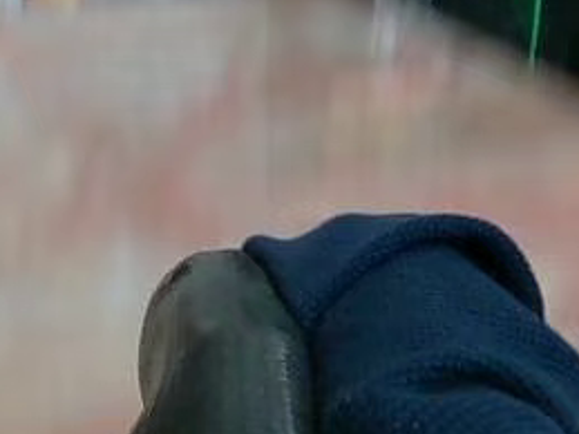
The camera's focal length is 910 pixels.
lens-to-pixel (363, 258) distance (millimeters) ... 90
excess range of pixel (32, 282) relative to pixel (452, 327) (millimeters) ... 303
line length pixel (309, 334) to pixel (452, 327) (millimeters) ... 13
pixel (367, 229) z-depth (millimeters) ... 95
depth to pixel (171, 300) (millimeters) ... 90
